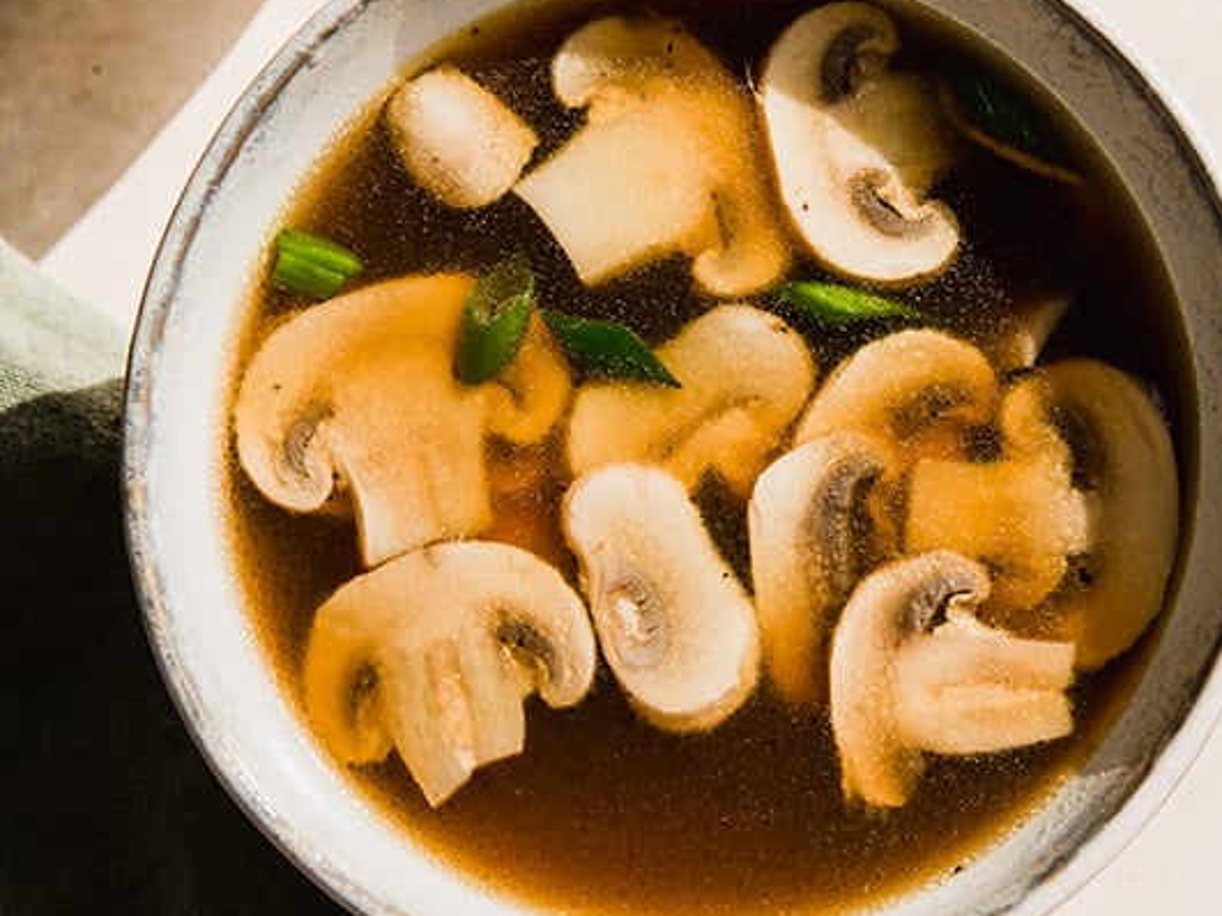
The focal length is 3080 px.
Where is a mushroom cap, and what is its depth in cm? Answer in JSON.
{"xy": [387, 413], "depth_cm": 38.8}
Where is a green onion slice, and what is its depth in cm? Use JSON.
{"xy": [841, 302], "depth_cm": 39.0}
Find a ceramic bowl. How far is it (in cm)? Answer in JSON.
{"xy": [201, 512], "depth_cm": 38.4}
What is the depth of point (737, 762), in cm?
38.5
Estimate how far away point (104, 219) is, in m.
0.43
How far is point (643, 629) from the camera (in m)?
0.39
